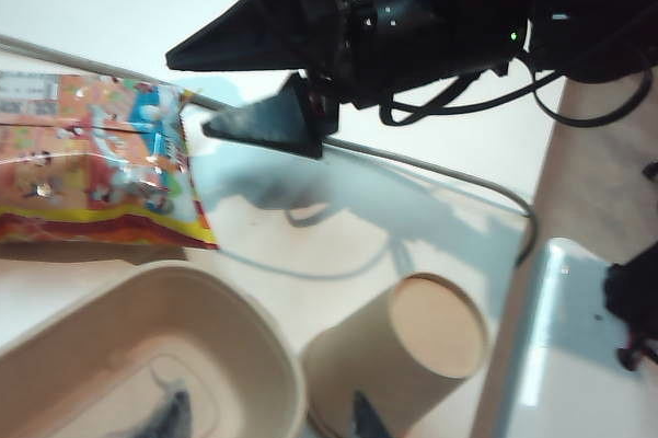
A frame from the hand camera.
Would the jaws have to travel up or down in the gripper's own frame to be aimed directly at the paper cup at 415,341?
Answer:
Down
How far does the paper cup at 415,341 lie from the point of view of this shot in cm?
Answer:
22.5 centimetres
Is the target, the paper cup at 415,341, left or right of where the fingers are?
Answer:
Right
